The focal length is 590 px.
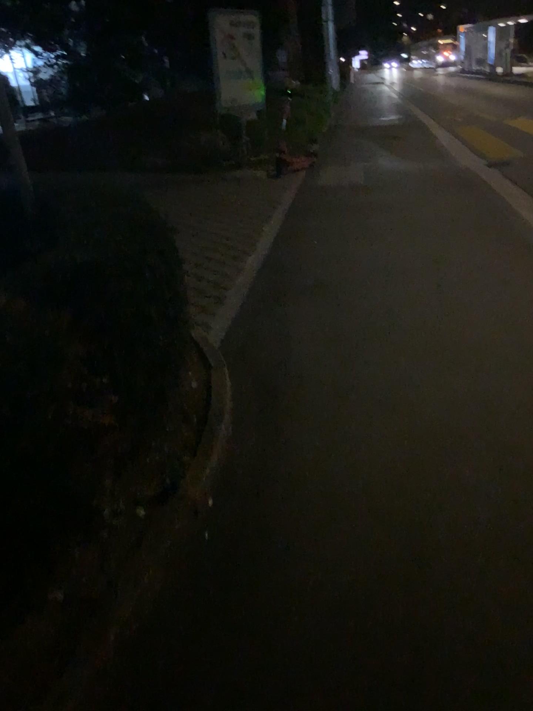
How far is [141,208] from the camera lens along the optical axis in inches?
107

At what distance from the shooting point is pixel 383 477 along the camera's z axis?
89.5 inches

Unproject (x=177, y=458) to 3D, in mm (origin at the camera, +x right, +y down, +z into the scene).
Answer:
(-349, 440, 2357)

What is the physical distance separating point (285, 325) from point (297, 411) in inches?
41.4

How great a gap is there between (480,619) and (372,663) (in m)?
0.35

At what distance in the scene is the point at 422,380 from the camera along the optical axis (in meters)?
2.97

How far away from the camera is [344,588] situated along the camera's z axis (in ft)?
5.90

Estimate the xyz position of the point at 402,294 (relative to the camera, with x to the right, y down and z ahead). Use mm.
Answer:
(946, -368, 4082)

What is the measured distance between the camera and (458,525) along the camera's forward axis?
2.01m

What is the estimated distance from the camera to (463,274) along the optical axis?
4352 millimetres

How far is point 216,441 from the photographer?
99.0 inches

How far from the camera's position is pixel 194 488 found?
7.05 feet

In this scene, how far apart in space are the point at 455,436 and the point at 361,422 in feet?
1.33

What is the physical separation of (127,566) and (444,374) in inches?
73.2

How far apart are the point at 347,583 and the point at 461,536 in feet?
1.43

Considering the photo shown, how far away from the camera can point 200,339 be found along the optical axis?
11.6 ft

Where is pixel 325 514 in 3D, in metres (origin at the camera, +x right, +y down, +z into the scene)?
(0.21, 0.59, 2.11)
